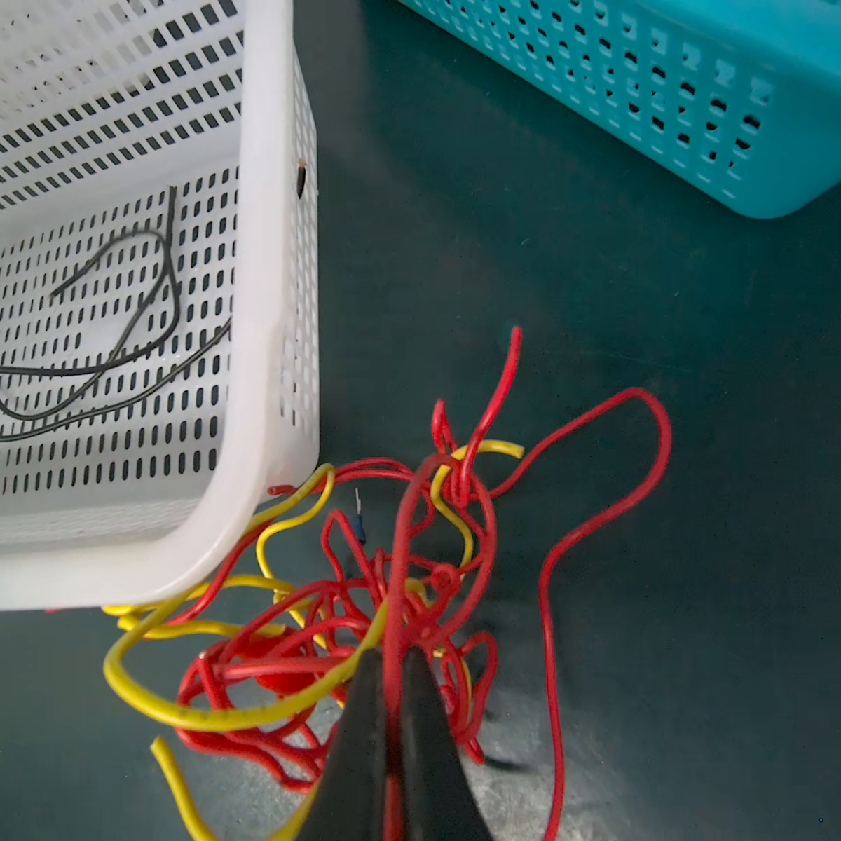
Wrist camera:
With depth held fixed, what translation aligns the gripper with the blue basket at pixel [764, 94]? Write numbers in words. Right by eleven centimetres and up by ten centimetres.
How far is the blue basket at pixel [764, 94] in front of your fingers, counting only the direction they point? Write numbers in words. Ten centimetres.
